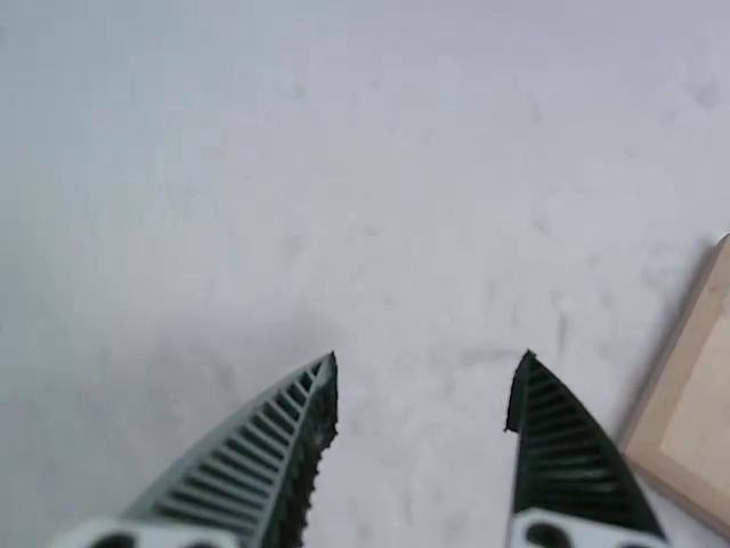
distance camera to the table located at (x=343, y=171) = 22.1 cm
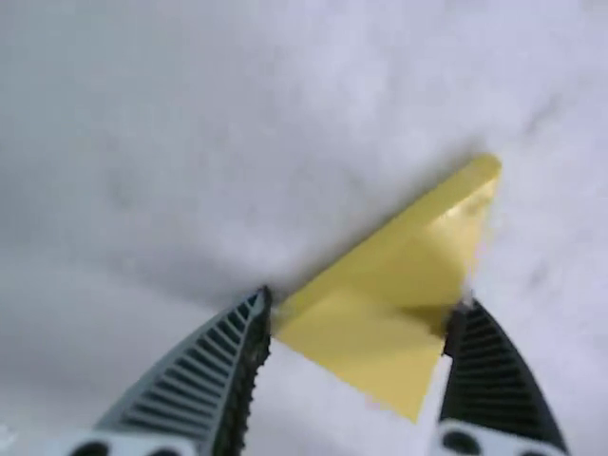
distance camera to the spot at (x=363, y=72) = 8.1 cm
